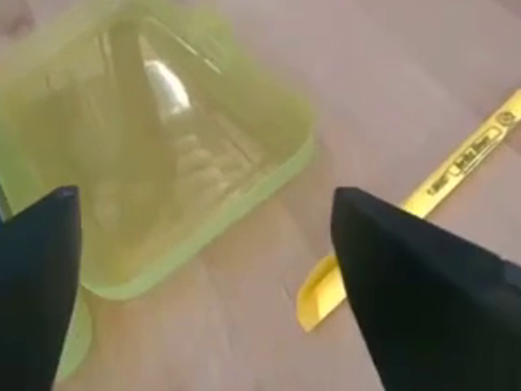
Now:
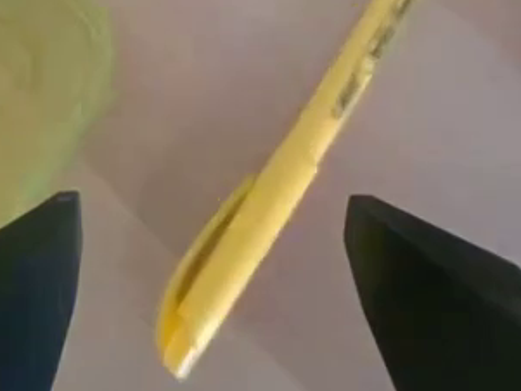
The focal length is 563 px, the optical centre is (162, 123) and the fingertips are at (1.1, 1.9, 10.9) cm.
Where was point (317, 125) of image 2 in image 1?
[419, 197]
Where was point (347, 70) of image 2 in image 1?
[441, 171]
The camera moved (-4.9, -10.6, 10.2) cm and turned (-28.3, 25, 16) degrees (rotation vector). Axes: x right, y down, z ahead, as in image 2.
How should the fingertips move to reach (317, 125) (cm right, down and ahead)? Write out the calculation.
Same point in image 1: (419, 197)
Lens distortion: small
Corrected for the turn = (419, 197) rotated by (28.3, -25, -16) degrees = (135, -126)
Parallax in y = -126 − 125 = -251 px
Pixels from centre = -126 − 123 = -249 px
Depth = (focal length × move down − pixels from centre × move ahead) ÷ parallax = (563 × (-10.6) − (-249) × 10.2) ÷ (-251) = (-5967.8 − (-2539.8)) ÷ (-251) = -3428 ÷ (-251) = 13.7 cm
Right of the camera = (x − centre x) × depth ÷ focal length = (317 − 162) × 13.7 ÷ 563 = 3.8 cm
Down from the camera = (y − centre y) × depth ÷ focal length = (125 − 123) × 13.7 ÷ 563 = 0.0 cm
From the fingertips = (right, down, depth) − fingertips = (3.8, 0.0, 13.7) − (1.1, 1.9, 10.9) = (2.7, -1.9, 2.8) cm
If I closed now, would that point be between the fingertips? no
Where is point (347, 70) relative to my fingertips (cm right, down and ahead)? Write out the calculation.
Same point in image 1: (441, 171)
Lens distortion: small
Corrected for the turn = (441, 171) rotated by (28.3, -25, -16) degrees = (150, -158)
Parallax in y = -158 − 70 = -228 px
Pixels from centre = -158 − 123 = -281 px
Depth = (focal length × move down − pixels from centre × move ahead) ÷ parallax = (563 × (-10.6) − (-281) × 10.2) ÷ (-228) = (-5967.8 − (-2866.2)) ÷ (-228) = -3101.6 ÷ (-228) = 13.6 cm
Right of the camera = (x − centre x) × depth ÷ focal length = (347 − 162) × 13.6 ÷ 563 = 4.5 cm
Down from the camera = (y − centre y) × depth ÷ focal length = (70 − 123) × 13.6 ÷ 563 = -1.3 cm
From the fingertips = (right, down, depth) − fingertips = (4.5, -1.3, 13.6) − (1.1, 1.9, 10.9) = (3.4, -3.2, 2.7) cm
If I closed now, would that point be between the fingertips? no
